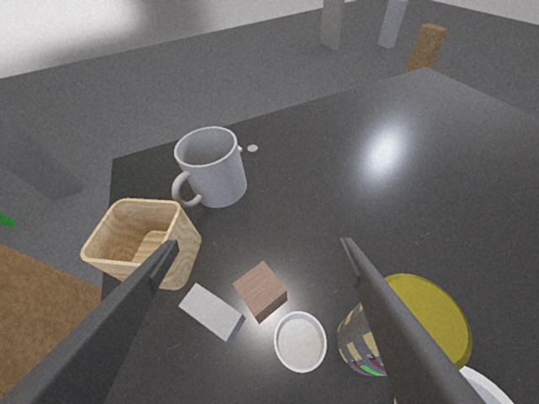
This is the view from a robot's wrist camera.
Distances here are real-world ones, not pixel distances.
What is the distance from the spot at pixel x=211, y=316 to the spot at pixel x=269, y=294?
6.6 centimetres
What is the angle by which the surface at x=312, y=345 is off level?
0°
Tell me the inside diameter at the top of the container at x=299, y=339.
4.7 centimetres
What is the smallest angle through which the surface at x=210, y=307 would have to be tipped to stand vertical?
90°
